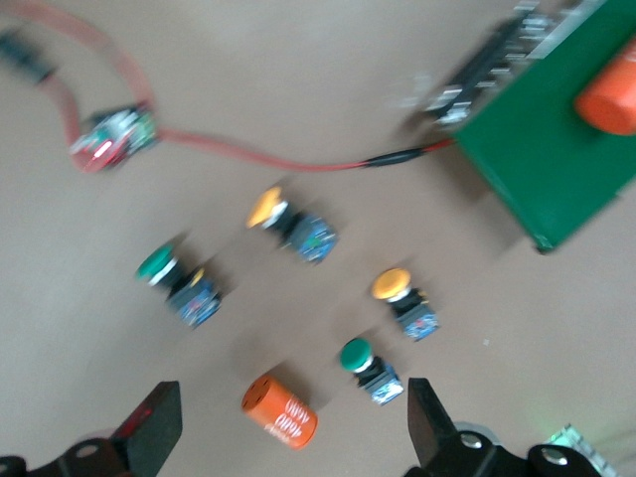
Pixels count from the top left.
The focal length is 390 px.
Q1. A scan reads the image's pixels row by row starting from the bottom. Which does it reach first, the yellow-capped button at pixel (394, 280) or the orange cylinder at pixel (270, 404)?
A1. The orange cylinder.

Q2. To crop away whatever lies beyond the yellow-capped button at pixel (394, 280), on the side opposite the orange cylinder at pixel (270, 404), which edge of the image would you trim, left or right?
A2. Right.

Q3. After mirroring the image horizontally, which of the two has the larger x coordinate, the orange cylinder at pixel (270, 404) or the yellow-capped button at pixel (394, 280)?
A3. The orange cylinder.

